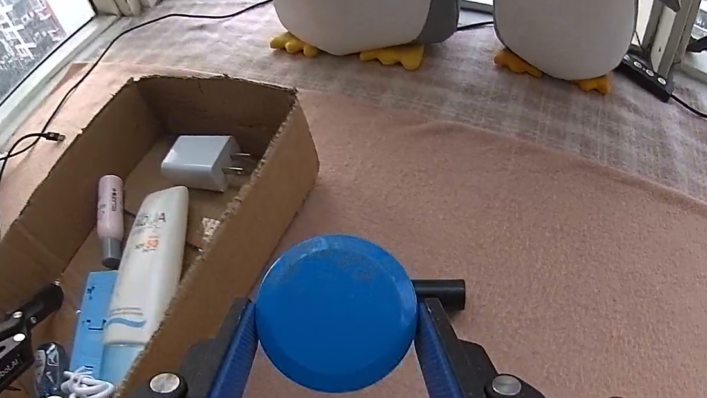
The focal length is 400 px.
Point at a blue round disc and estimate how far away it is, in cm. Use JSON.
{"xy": [338, 305], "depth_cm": 11.0}
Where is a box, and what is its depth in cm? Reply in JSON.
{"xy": [234, 230], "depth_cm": 18.3}
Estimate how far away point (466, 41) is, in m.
0.337
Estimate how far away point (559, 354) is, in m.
0.171
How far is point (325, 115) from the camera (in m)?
0.300
